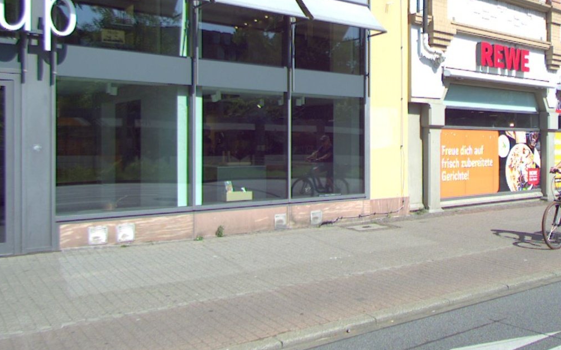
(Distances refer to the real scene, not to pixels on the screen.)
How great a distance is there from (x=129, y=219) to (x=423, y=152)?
6.40 metres

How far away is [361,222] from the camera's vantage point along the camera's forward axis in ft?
33.5

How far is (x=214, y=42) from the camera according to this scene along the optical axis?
12.3 m

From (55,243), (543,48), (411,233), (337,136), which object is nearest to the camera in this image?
(55,243)

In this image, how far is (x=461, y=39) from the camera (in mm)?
12057

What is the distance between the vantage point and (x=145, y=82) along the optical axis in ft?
28.6

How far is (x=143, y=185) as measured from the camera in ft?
32.8

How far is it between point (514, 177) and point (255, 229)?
782 centimetres

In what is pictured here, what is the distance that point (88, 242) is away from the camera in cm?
787

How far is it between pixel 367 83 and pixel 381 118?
85 centimetres

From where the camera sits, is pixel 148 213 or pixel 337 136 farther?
pixel 337 136

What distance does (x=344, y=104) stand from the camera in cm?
1117

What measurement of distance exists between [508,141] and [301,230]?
7.03 meters

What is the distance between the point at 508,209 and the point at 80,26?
9264 millimetres

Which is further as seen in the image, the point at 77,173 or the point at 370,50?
the point at 77,173

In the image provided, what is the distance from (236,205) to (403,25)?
5.09 m

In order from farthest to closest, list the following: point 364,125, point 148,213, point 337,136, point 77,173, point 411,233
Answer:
1. point 77,173
2. point 337,136
3. point 364,125
4. point 411,233
5. point 148,213

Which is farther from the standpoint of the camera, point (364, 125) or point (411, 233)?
point (364, 125)

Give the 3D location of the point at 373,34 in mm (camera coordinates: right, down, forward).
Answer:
(1827, -2645, 10562)

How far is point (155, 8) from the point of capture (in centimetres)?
895

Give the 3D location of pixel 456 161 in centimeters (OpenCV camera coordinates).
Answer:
(409, -28, 1244)

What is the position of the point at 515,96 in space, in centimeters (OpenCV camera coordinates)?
(607, -194, 1363)

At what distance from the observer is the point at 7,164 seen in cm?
733
